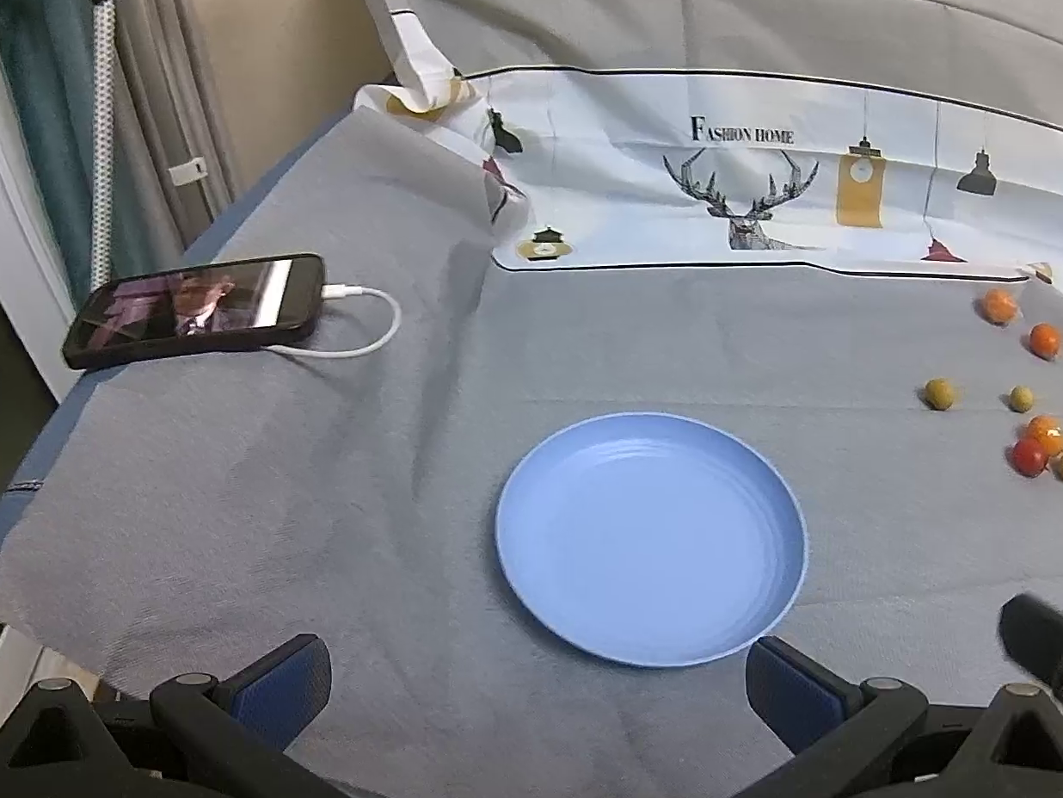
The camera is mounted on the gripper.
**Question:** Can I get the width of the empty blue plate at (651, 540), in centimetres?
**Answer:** Close to 20.1 cm.

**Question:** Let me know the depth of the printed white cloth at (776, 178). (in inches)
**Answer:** About 26.3 in from the camera.

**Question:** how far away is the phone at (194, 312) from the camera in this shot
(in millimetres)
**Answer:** It's roughly 317 mm from the lens.

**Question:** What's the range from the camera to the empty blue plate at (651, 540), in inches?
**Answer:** The depth is 16.4 in.

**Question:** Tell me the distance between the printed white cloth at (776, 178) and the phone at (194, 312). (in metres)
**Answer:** Roughly 0.652 m.

